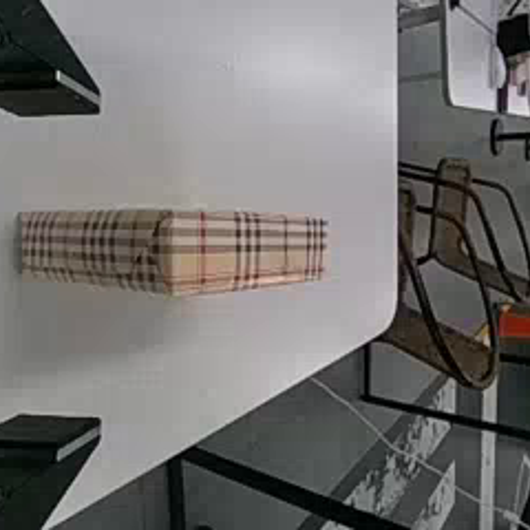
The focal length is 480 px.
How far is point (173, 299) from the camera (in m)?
0.295
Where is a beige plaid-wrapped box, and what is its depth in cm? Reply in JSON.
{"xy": [175, 252], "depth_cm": 16.3}
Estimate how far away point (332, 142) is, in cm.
43.2
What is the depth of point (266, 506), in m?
1.702
